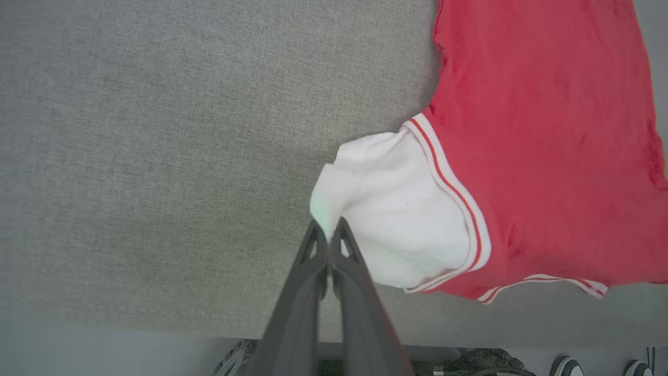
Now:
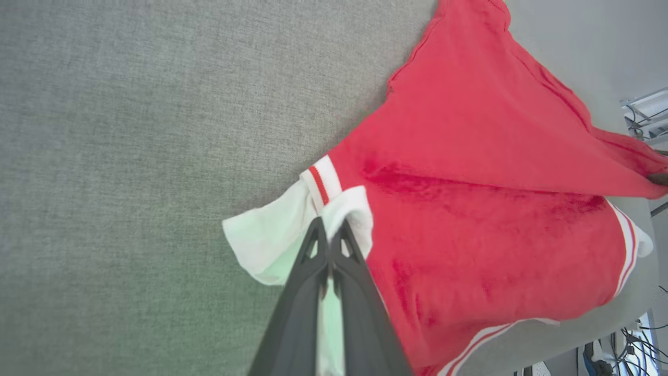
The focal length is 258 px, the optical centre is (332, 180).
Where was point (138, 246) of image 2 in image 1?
[293, 160]
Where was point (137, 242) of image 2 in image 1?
[293, 157]
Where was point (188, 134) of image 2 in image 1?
[331, 88]
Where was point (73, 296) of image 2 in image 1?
[250, 186]
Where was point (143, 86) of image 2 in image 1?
[305, 51]
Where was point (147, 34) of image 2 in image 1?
[308, 14]
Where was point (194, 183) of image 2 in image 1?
[332, 123]
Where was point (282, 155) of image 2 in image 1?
[392, 112]
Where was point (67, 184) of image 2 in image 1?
[255, 112]
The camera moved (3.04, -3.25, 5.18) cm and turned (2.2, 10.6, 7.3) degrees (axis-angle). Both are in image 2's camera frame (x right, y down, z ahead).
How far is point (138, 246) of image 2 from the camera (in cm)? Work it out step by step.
Match in image 1: (293, 160)
Lens distortion: small
Corrected for the turn = (293, 160) rotated by (-2.2, -10.6, -7.3) degrees = (241, 178)
Shift in x = 241 - 138 = 103 px
Pixels from centre = 241 - 332 = -91 px
Depth = (focal length * move right - pixels from centre * move ahead) / shift = (258 * 3.04 - (-91) * 5.18) / 103 = (784.32 - (-471.38)) / 103 = 1255.7 / 103 = 12.2 cm
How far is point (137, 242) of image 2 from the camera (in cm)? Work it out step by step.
Match in image 1: (293, 157)
Lens distortion: small
Corrected for the turn = (293, 157) rotated by (-2.2, -10.6, -7.3) degrees = (240, 175)
Shift in x = 240 - 137 = 103 px
Pixels from centre = 240 - 332 = -92 px
Depth = (focal length * move right - pixels from centre * move ahead) / shift = (258 * 3.04 - (-92) * 5.18) / 103 = (784.32 - (-476.56)) / 103 = 1260.88 / 103 = 12.2 cm
